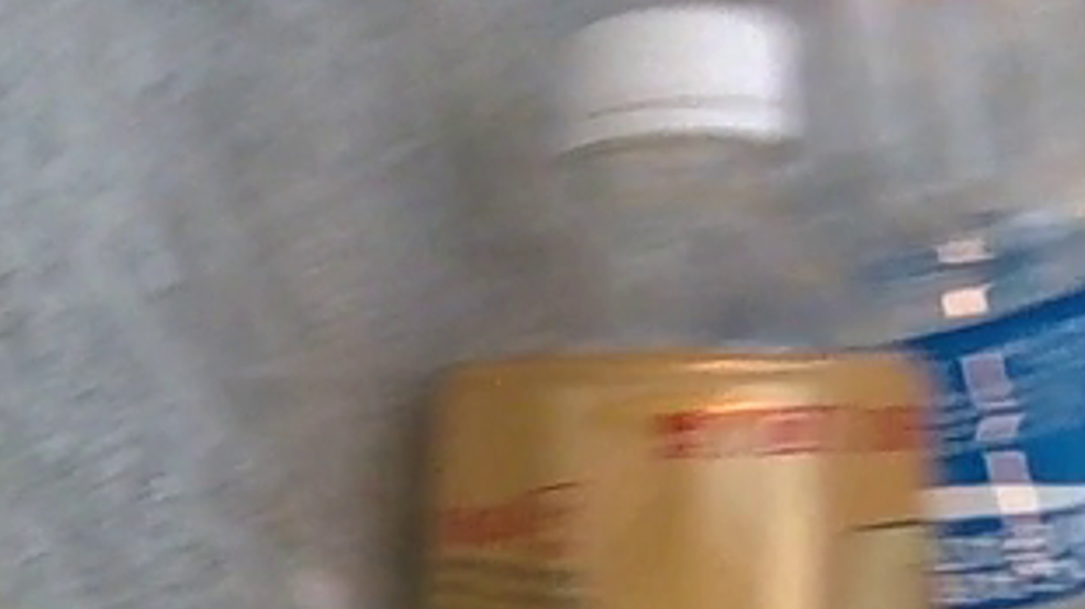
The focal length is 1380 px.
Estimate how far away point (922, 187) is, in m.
0.21
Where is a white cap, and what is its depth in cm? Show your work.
Position in the image: (656, 68)
Opposite edges: (562, 83), (796, 70)
Apparent span = sqrt((796 - 562)^2 + (83 - 70)^2) = 234 px
Real span ≈ 3.0 cm
Depth = focal length * real span / apparent span = 1380 * 3.0 / 234 = 17.7 cm
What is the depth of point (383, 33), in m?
0.20
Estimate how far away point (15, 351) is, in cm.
17.0
